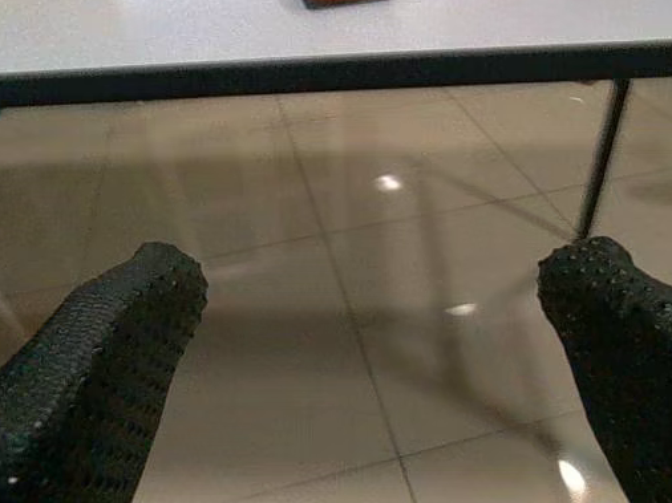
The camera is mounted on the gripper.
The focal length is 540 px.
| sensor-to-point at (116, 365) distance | 7.0 centimetres. |
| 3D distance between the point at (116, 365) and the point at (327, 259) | 103.1 centimetres. |
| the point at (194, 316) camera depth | 9.9 centimetres. |
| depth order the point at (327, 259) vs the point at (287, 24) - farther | The point at (327, 259). |
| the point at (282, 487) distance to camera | 79.7 centimetres. |
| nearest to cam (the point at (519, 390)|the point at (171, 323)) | The point at (171, 323). |
